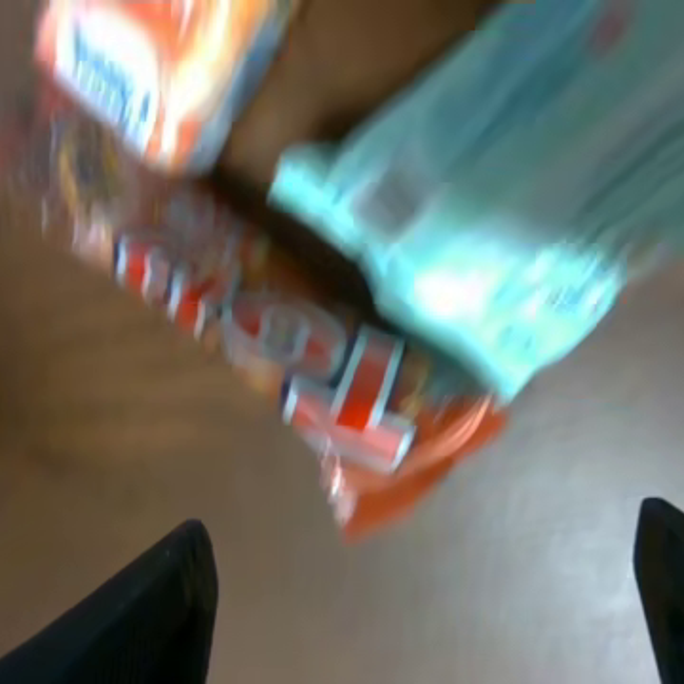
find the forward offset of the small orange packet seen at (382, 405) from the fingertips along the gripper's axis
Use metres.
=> 0.060 m
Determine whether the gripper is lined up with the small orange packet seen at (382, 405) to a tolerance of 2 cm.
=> yes
